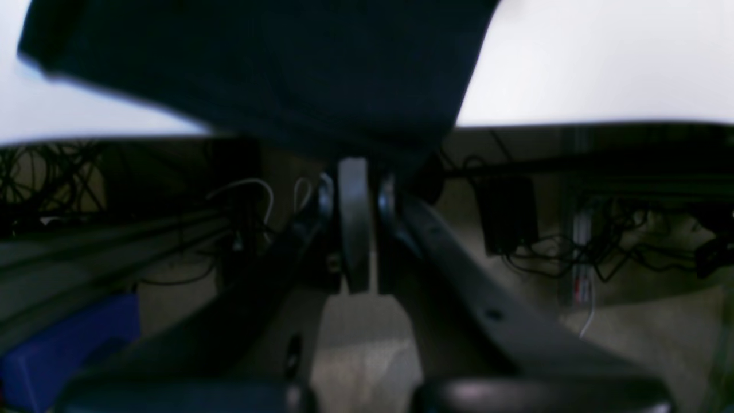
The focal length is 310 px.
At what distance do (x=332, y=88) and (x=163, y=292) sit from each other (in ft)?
2.99

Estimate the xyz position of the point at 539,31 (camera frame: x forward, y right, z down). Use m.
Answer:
(0.169, 0.093, -0.095)

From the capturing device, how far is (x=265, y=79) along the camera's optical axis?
144mm

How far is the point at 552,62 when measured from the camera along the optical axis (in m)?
0.17

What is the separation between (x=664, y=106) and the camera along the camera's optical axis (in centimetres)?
18.9

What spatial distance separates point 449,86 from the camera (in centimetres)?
16.1

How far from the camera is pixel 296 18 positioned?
0.474ft

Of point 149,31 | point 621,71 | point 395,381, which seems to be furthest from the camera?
point 395,381

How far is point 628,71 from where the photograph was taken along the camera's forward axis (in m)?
0.18

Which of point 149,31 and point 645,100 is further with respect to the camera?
point 645,100

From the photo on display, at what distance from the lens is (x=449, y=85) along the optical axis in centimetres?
16.1

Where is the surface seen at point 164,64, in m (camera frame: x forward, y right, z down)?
(0.135, -0.088, -0.061)

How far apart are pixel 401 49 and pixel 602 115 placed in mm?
124

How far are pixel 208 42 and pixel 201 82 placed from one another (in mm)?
18

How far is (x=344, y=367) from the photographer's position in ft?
3.08

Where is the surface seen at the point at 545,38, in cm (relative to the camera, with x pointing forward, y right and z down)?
(17.0, 9.7, -9.2)

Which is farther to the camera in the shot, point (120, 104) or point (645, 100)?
point (645, 100)

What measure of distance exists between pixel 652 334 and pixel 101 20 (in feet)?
5.66

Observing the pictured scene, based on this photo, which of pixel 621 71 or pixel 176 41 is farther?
pixel 621 71

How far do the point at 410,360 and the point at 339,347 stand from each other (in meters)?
0.23

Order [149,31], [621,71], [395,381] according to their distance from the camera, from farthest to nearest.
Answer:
[395,381] > [621,71] > [149,31]

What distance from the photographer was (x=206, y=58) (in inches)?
5.45

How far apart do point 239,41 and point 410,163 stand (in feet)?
0.32
